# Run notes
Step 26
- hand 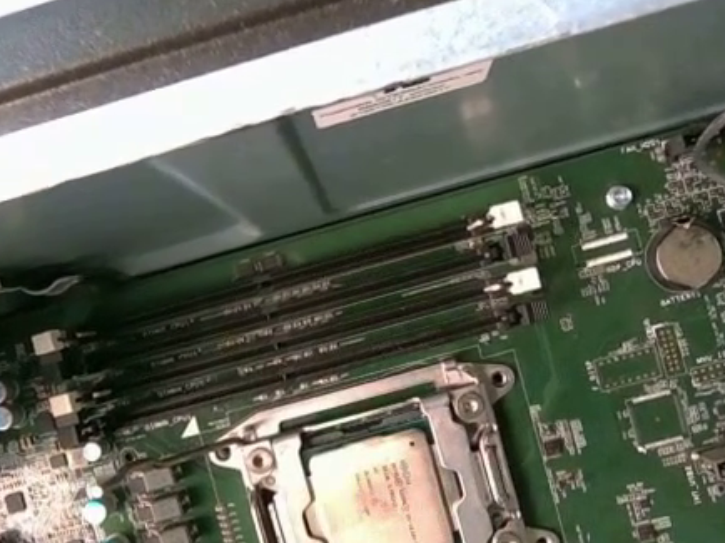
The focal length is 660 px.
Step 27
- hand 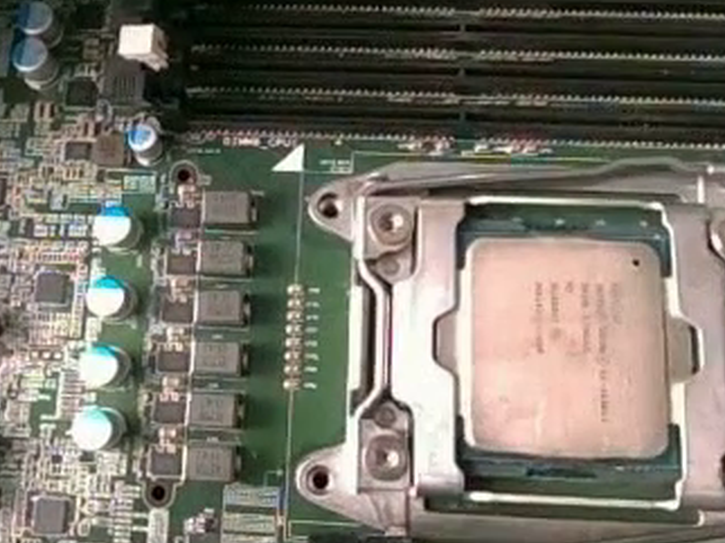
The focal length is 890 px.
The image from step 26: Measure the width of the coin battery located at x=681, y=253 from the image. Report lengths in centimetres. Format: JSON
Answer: {"result_cm": 2.3}
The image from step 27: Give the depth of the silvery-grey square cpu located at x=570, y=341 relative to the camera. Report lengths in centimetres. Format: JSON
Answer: {"result_cm": 17.2}
